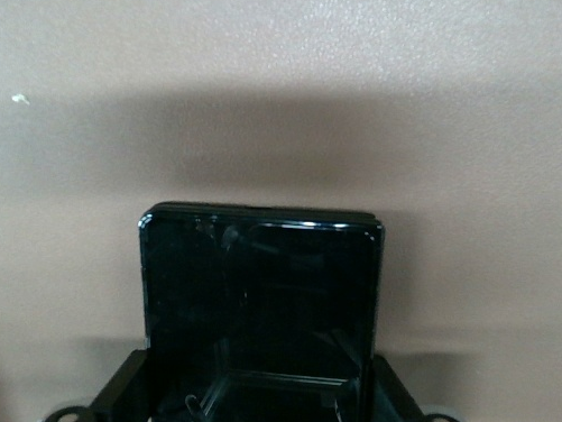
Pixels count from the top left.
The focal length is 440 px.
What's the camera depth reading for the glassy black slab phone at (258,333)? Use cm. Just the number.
12.7
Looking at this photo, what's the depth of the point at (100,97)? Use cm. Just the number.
12.2
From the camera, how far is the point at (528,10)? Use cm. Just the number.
10.5
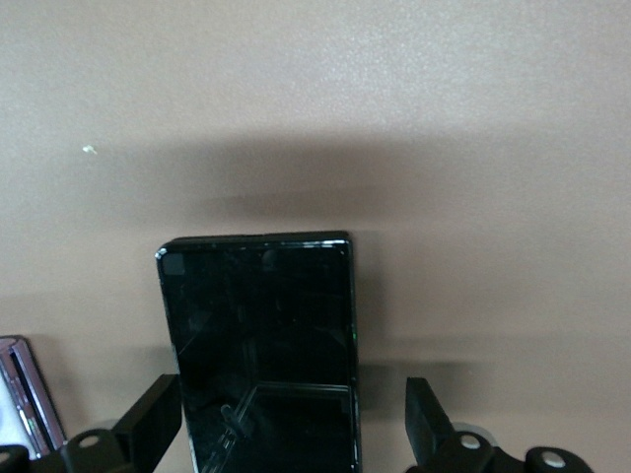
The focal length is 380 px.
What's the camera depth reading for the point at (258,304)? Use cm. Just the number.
13.3
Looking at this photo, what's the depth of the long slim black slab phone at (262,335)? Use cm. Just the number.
13.7
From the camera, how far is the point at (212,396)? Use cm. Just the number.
14.6
